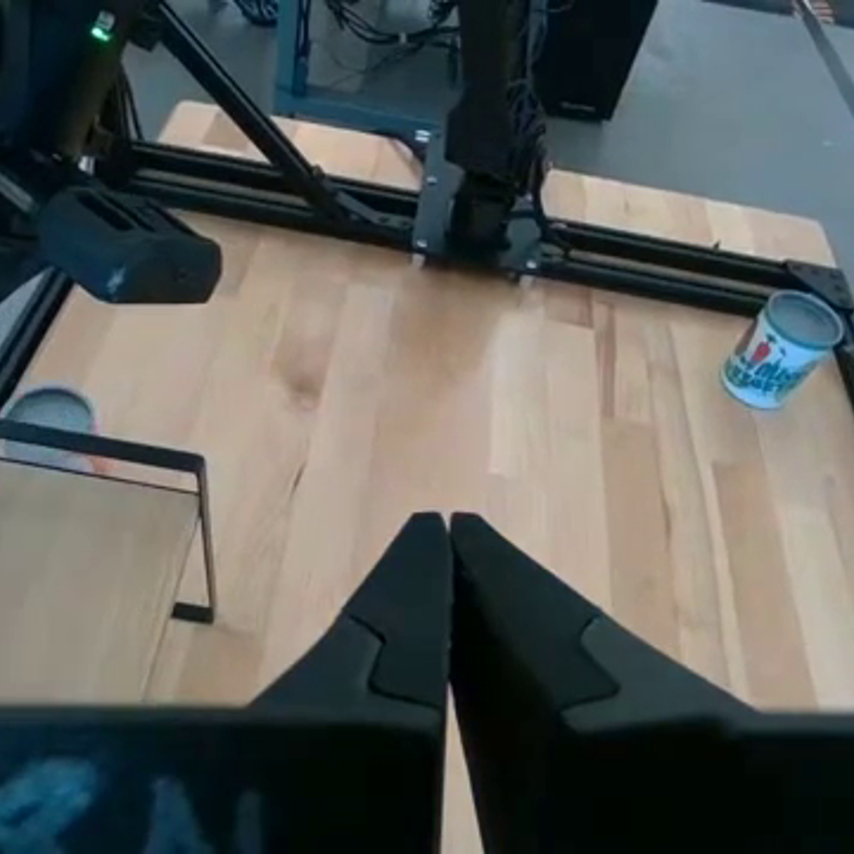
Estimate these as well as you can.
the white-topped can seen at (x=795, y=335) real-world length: 10.5 cm
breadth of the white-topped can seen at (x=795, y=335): 6.0 cm
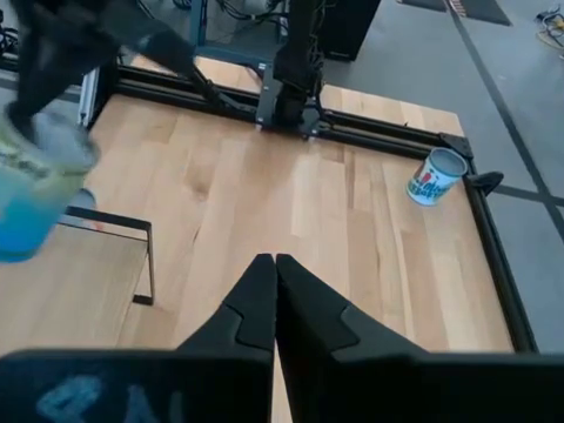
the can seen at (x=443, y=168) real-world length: 10.5 cm
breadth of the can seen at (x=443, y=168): 5.8 cm
